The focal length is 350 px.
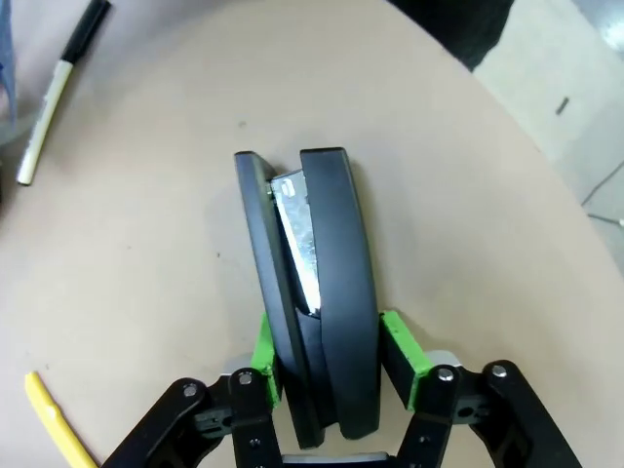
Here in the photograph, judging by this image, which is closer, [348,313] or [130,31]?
[348,313]

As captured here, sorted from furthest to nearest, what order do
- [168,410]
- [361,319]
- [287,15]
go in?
[287,15] > [361,319] > [168,410]

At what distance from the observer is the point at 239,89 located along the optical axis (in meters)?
0.16

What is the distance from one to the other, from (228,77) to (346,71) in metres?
0.06

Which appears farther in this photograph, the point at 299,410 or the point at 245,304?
the point at 245,304

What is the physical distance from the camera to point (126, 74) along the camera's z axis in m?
0.17

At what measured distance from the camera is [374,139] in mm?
151

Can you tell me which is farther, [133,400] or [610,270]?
[133,400]

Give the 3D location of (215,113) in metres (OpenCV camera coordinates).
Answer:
(-0.048, -0.063, 0.163)

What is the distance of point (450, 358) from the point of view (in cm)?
11.1

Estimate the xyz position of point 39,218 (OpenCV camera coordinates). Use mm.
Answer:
(-181, -15, 186)

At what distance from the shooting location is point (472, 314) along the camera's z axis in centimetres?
14.5

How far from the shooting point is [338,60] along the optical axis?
15.3 centimetres

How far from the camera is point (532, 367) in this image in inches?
5.50

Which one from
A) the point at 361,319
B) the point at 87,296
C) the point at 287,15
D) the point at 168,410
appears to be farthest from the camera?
the point at 87,296

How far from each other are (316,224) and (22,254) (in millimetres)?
215

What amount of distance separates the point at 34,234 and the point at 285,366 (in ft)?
0.64

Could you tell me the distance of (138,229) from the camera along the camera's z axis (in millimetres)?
171

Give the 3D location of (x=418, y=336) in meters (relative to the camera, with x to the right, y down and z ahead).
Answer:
(0.047, 0.042, 0.149)

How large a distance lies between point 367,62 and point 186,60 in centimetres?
9.5

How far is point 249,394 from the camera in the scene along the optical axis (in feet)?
0.31

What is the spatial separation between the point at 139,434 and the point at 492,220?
0.505ft

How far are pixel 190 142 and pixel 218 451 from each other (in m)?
0.17
